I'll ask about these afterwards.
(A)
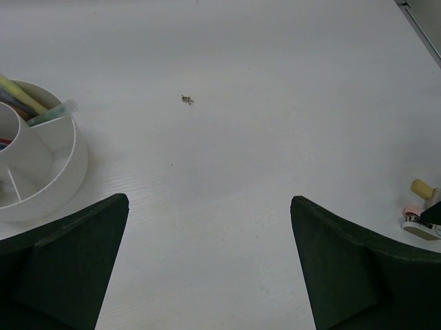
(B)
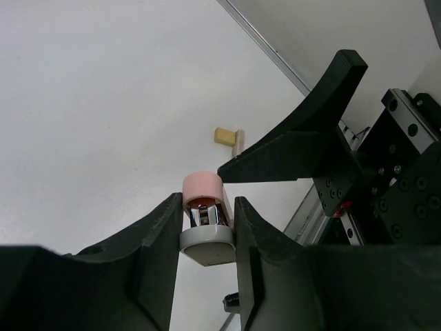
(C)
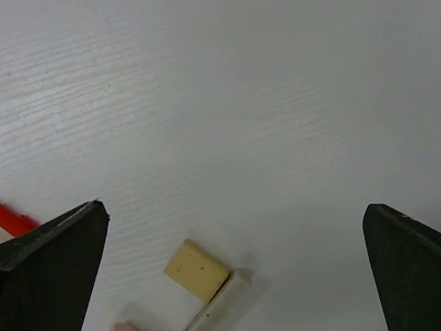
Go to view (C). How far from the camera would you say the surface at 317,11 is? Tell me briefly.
257 mm.

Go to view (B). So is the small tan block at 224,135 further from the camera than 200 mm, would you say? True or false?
true

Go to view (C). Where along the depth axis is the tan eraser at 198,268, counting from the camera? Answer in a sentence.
It's 252 mm away.

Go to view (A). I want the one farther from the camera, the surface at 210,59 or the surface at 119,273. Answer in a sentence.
My answer is the surface at 210,59.

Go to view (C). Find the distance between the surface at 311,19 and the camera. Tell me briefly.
257 mm.

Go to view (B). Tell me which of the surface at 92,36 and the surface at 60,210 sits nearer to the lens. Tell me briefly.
The surface at 60,210.

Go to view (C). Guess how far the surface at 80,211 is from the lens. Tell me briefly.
Looks like 135 mm.

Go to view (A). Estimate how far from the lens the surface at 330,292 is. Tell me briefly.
About 96 mm.

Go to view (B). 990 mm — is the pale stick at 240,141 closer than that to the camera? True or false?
true

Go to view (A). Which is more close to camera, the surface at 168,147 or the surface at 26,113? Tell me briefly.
The surface at 26,113.

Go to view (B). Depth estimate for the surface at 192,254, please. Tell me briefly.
Roughly 135 mm from the viewpoint.

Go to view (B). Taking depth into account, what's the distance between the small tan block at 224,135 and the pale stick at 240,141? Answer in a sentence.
The distance is about 28 mm.

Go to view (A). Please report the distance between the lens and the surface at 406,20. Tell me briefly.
Roughly 658 mm.

